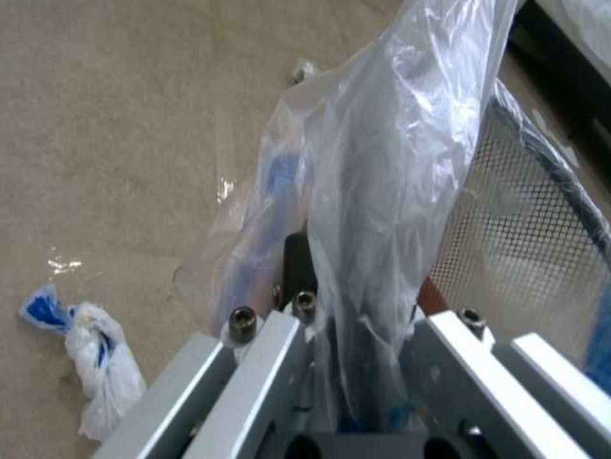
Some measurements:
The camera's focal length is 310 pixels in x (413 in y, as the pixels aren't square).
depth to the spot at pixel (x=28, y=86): 55 centimeters.
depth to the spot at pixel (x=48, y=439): 36 centimeters.
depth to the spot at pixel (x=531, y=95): 239 centimeters.
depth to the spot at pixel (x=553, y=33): 249 centimeters.
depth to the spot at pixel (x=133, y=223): 53 centimeters.
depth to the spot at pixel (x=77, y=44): 65 centimeters.
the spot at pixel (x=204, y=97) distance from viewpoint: 75 centimeters.
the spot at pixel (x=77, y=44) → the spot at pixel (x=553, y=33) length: 321 centimeters.
